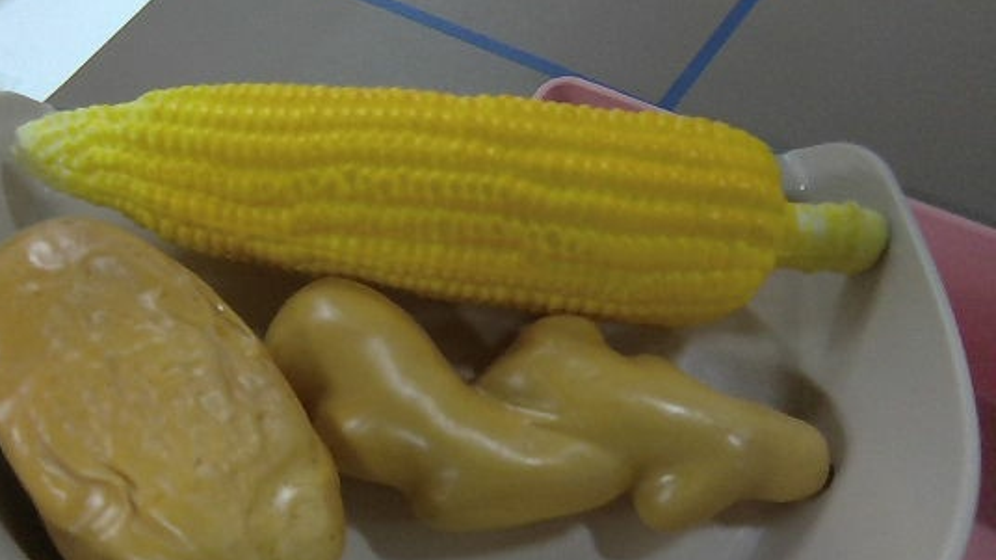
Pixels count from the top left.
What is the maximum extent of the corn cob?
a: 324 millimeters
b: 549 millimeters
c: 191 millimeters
c
